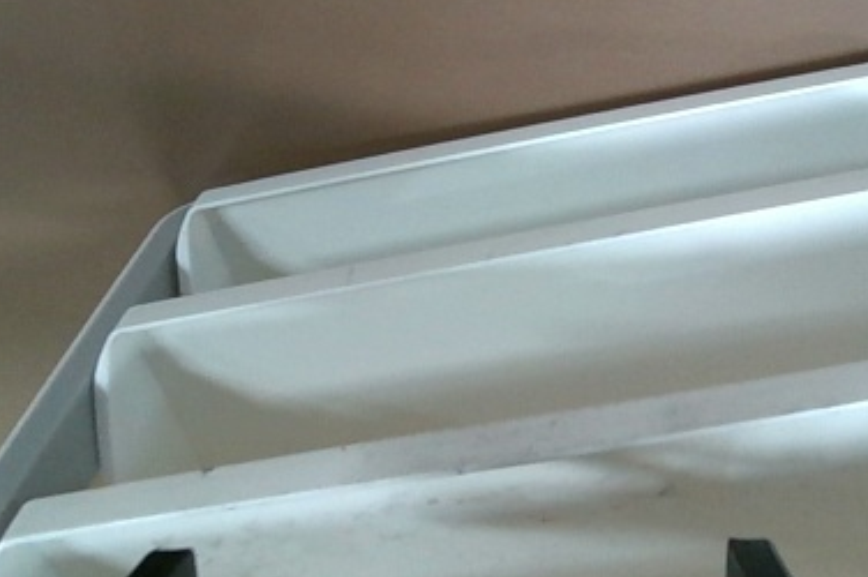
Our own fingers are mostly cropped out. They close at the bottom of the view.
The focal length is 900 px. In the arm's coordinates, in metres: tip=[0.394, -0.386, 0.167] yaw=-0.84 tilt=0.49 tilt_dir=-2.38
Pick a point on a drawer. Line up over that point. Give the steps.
Drawer: at (610, 527)
Going straight down, the gripper lands at: (470, 493)
Gap right in the image ≈ 0.027 m
Gap up in the image ≈ -0.010 m
Image right, in the arm's axes = (cos(yaw), sin(yaw)) = (cos(-0.84), sin(-0.84)) = (0.667, -0.745)
Image up, in the arm's axes = (-sin(yaw), cos(yaw)) = (0.745, 0.667)
Move = gap right × image right + gap up × image up = 0.027 × (0.667, -0.745) + (-0.010) × (0.745, 0.667) = (0.011, -0.027) m
New position = tip + move = (0.394, -0.386) + (0.011, -0.027) = (0.405, -0.413) m
Length of the move = √(0.011² + (-0.027)²) = 0.029 m
Lined up before moving (within 0.02 m)? 0.029 ≥ 0.02, so no
